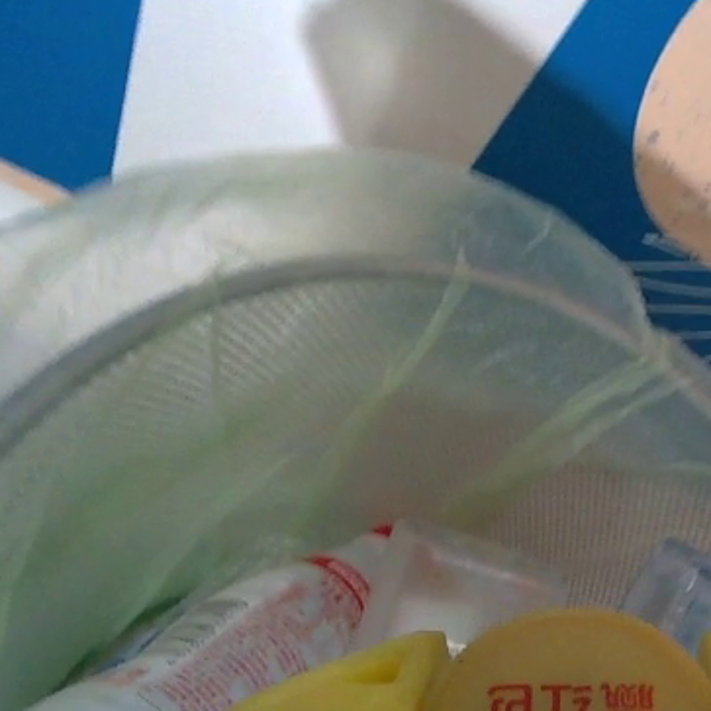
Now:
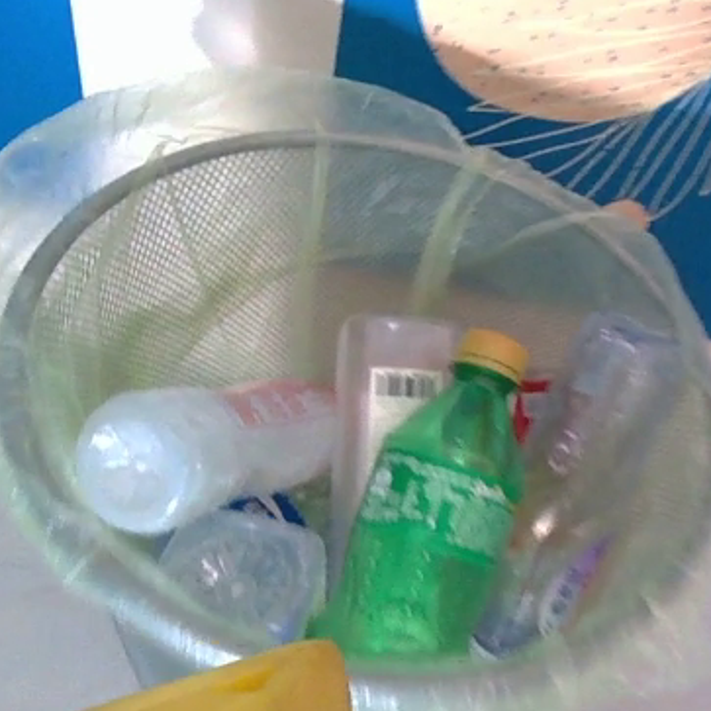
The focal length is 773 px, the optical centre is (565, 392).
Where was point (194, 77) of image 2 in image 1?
[299, 157]
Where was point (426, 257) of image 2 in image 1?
[534, 437]
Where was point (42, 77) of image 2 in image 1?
[75, 18]
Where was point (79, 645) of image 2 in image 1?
out of view
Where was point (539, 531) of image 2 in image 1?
out of view
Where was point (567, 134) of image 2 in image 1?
out of view
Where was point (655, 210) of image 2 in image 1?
out of view
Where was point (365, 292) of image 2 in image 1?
[435, 445]
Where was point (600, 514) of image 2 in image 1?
out of view
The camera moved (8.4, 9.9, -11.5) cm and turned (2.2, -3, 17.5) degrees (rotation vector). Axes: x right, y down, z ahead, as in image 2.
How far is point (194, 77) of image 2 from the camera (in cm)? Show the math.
Match in image 1: (299, 157)
Lens distortion: small
With the camera's turn undone = (299, 157) rotated by (-2.2, 3, -17.5) degrees = (293, 275)
Shift in y = 275 - 77 = 198 px
Pixels from centre = 275 - 392 = -117 px
Depth = (focal length · move down - pixels from centre · move ahead) / shift = (773 · 9.9 - (-117) · (-11.5)) / 198 = (7652.7 - 1345.5) / 198 = 6307.2 / 198 = 31.9 cm
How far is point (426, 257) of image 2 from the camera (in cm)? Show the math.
Match in image 1: (534, 437)
Lens distortion: small
With the camera's turn undone = (534, 437) rotated by (-2.2, 3, -17.5) degrees = (593, 468)
Shift in y = 468 - 257 = 211 px
Pixels from centre = 468 - 392 = 76 px
Depth = (focal length · move down - pixels from centre · move ahead) / shift = (773 · 9.9 - 76 · (-11.5)) / 211 = (7652.7 - (-874)) / 211 = 8526.7 / 211 = 40.4 cm
